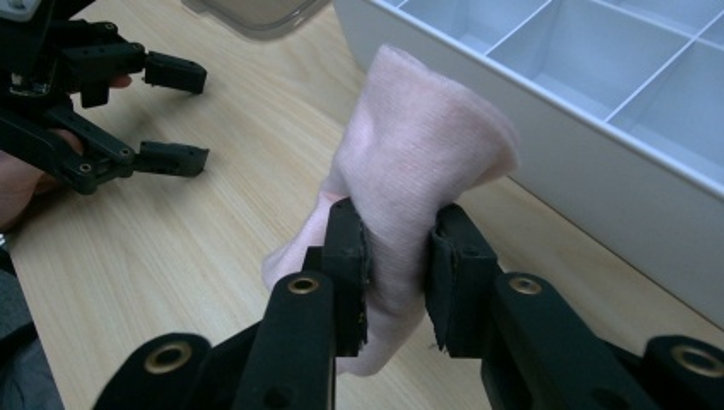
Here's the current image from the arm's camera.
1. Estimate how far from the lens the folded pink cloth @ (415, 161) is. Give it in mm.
82
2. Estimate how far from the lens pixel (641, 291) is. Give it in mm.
170
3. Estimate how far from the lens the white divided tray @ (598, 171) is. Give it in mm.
141
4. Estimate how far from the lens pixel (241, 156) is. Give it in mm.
256
